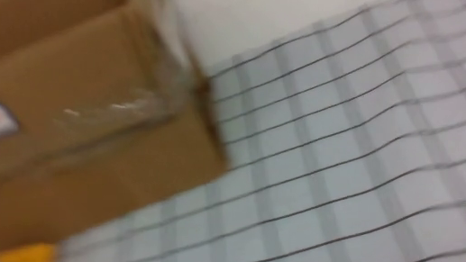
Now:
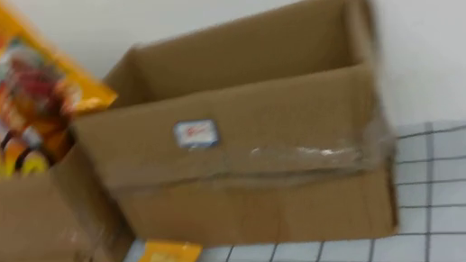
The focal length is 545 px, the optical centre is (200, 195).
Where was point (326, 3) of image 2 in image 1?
out of view
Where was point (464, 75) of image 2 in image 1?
[252, 1]
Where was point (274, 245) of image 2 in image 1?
[122, 217]
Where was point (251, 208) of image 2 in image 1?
[81, 185]
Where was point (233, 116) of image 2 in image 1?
[20, 94]
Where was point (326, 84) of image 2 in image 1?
[101, 36]
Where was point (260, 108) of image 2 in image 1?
[45, 78]
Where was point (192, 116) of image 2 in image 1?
out of view
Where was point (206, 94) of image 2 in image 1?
out of view
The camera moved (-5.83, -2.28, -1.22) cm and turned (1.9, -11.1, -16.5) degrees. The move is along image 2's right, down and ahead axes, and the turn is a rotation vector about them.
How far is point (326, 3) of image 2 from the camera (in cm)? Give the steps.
Same point in image 1: out of view, so can't triangulate
Estimated depth ≈ 56.2 cm
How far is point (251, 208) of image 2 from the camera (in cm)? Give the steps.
Same point in image 1: (81, 185)
Lens distortion: small
Corrected for the turn = (81, 185) rotated by (-1.9, 11.1, 16.5) degrees = (192, 185)
Parallax in x = 192 - 251 = -59 px
Pixels from centre = 192 - 200 = -8 px
Depth = (focal length * move right - pixels from centre * move ahead) / parallax = (545 * (-5.83) - (-8) * (-1.22)) / (-59) = (-3177.35 - 9.76) / (-59) = -3187.11 / (-59) = 54.0 cm
